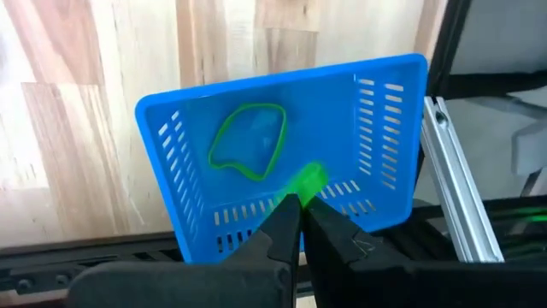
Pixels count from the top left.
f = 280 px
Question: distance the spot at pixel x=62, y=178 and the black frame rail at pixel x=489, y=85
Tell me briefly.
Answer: Just about 34.2 cm.

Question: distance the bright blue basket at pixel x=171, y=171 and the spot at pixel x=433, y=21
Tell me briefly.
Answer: Just about 21.1 cm.

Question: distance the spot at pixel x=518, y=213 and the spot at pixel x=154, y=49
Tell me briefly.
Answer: Just about 39.9 cm.

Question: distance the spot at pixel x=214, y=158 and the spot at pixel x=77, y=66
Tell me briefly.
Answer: Just about 9.9 cm.

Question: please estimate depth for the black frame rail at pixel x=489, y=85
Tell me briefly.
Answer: I'd estimate 23.9 cm.

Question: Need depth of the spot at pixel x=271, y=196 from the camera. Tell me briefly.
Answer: The depth is 22.4 cm.

